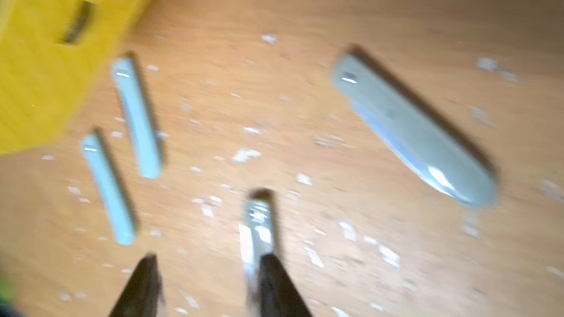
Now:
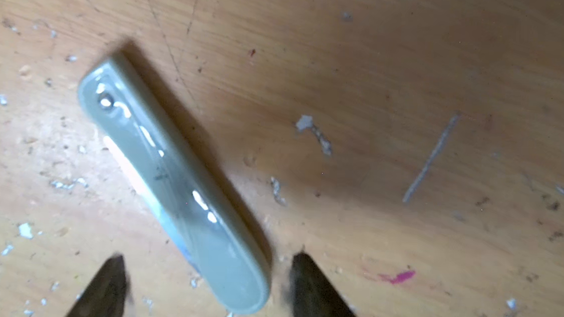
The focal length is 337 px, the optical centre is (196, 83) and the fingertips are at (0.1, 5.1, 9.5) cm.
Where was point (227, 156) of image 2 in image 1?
[435, 99]
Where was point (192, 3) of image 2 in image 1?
[386, 14]
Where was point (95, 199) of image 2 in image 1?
[348, 149]
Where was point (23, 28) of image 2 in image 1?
[292, 55]
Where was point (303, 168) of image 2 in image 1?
[498, 95]
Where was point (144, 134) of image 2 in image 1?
[374, 91]
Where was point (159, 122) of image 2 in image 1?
[383, 82]
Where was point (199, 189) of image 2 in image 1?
[420, 118]
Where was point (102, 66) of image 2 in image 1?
[342, 59]
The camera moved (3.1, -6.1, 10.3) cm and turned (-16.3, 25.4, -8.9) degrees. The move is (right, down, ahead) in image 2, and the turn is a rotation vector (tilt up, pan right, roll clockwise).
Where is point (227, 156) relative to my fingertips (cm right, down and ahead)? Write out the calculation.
In image 1: (435, 99)
Lens distortion: small
With the camera's turn undone = (435, 99) rotated by (16.3, -25.4, 8.9) degrees = (259, 27)
Shift in y = 27 - 156 = -129 px
Pixels from centre = 27 - 83 = -56 px
Depth = (focal length * move down - pixels from centre * move ahead) / shift = (337 * (-6.1) - (-56) * 10.3) / (-129) = (-2055.7 - (-576.8)) / (-129) = -1478.9 / (-129) = 11.5 cm
Right of the camera: about 1.1 cm
Down from the camera: about 2.3 cm
Offset = (right, down, depth) - fingertips = (1.1, 2.3, 11.5) - (0.1, 5.1, 9.5) = (1.0, -2.8, 2.0) cm
Between the fingers? no
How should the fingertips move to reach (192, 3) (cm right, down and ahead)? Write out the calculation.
In image 1: (386, 14)
Lens distortion: small
With the camera's turn undone = (386, 14) rotated by (16.3, -25.4, 8.9) degrees = (242, -59)
Shift in y = -59 - 3 = -62 px
Pixels from centre = -59 - 83 = -142 px
Depth = (focal length * move down - pixels from centre * move ahead) / shift = (337 * (-6.1) - (-142) * 10.3) / (-62) = (-2055.7 - (-1462.6)) / (-62) = -593.1 / (-62) = 9.6 cm
Right of the camera: about -0.1 cm
Down from the camera: about -2.1 cm
Offset = (right, down, depth) - fingertips = (-0.1, -2.1, 9.6) - (0.1, 5.1, 9.5) = (-0.2, -7.2, 0.1) cm
Between the fingers? no
